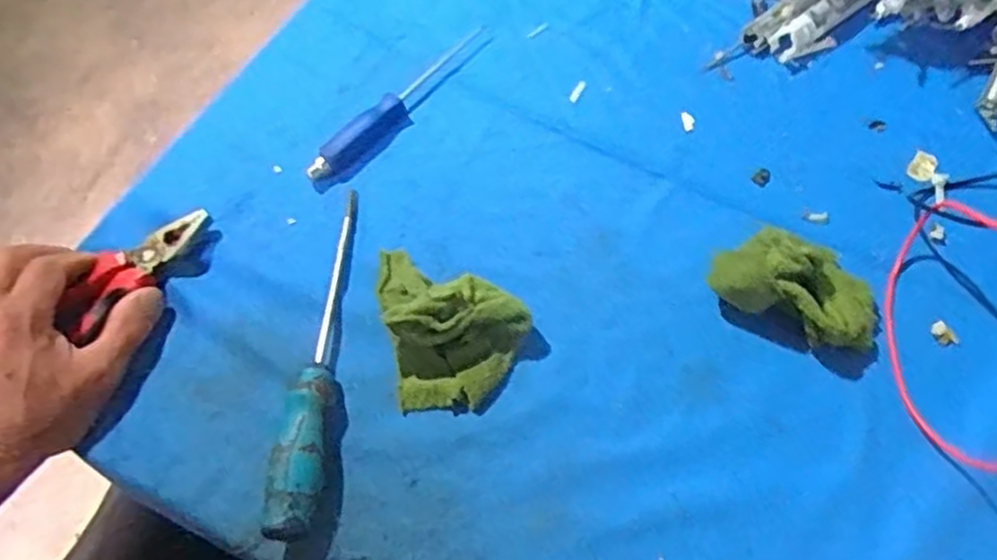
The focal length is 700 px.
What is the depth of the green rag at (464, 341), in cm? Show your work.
Edge pixels: (403, 252), (404, 414)
True size parallel to the image plane ≈ 10.5 cm
Size in the image = sqrt((404 - 403)^2 + (414 - 252)^2) = 162 px
Depth = focal length * true size / size in the image = 700 * 10.5 / 162 = 45.4 cm
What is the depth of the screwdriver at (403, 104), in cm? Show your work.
Edge pixels: (312, 183), (487, 32)
True size parallel to the image plane ≈ 18.1 cm
Size in the image = sqrt((487 - 312)^2 + (183 - 32)^2) = 231 px
Depth = focal length * true size / size in the image = 700 * 18.1 / 231 = 54.8 cm
